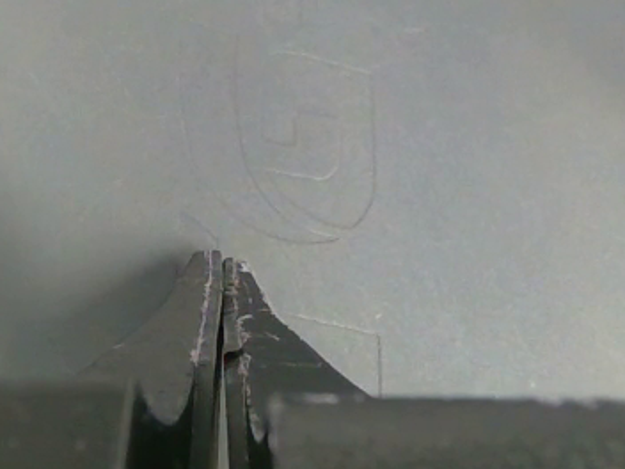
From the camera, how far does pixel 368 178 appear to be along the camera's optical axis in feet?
0.560

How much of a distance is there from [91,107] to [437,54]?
91 millimetres

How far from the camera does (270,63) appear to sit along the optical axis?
168mm

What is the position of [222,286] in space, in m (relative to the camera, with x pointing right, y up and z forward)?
(-0.016, -0.009, 0.126)

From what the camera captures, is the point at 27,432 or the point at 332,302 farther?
the point at 332,302

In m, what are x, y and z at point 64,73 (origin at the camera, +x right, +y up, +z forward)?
(-0.056, 0.036, 0.150)

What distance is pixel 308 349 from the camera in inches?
3.80

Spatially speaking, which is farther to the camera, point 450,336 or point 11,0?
point 450,336

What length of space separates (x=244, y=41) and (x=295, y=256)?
5.4 centimetres

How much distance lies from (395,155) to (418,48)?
0.100ft

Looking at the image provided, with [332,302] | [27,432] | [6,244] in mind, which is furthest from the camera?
[332,302]

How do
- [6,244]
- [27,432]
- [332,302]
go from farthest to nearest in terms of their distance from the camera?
[332,302] > [6,244] > [27,432]

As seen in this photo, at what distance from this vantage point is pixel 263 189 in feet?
0.530

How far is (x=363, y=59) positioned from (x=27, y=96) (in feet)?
0.272

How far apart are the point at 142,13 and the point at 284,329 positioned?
9.4 cm

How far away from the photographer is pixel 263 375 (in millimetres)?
85

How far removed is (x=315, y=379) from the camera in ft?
0.281

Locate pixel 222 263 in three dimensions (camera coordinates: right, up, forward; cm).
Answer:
(-1.8, -0.6, 13.9)

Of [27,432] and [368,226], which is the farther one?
[368,226]

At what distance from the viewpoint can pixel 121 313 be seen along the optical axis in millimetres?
146

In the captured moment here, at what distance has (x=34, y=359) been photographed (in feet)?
0.455

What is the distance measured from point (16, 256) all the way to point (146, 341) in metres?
0.062

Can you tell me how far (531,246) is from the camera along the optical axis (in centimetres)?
18.2
